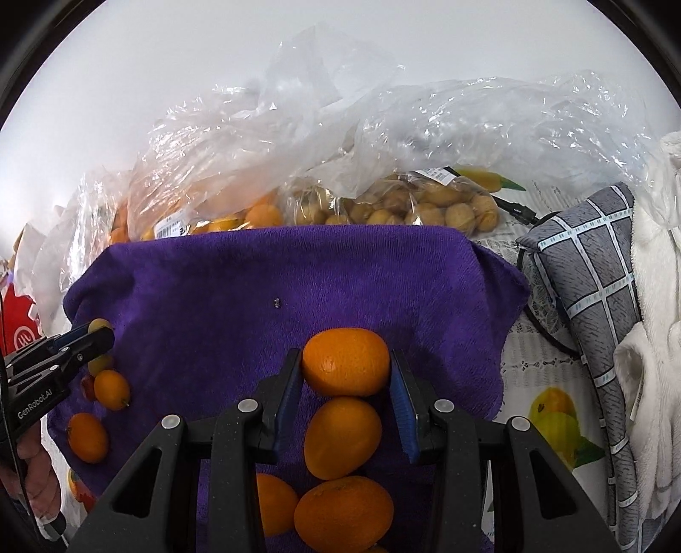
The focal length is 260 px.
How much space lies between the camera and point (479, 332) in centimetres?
10.3

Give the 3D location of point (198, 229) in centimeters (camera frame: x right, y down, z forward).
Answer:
(-12.1, -4.9, 18.6)

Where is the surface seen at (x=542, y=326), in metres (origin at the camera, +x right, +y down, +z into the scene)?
(0.125, 0.023, 0.131)

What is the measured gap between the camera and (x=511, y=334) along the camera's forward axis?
13.3cm

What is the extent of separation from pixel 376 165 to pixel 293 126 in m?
0.083

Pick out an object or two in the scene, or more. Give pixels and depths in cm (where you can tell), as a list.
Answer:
- purple towel (298, 281): 16.5 cm
- grey checked cloth (596, 264)
- orange (346, 362): 10.0 cm

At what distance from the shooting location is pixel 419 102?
10.3cm

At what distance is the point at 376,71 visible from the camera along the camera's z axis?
0.375 feet

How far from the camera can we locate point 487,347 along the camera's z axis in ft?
0.323

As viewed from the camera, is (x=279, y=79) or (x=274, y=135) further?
(x=274, y=135)

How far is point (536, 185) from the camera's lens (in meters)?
0.186

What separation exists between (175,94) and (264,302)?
0.219m

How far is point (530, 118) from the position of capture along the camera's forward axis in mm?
82

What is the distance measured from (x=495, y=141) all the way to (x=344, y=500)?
168 mm

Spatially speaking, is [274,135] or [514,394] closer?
[514,394]

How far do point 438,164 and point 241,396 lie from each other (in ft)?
0.520

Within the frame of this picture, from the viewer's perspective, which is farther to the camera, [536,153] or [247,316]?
[247,316]

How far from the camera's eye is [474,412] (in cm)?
8.6
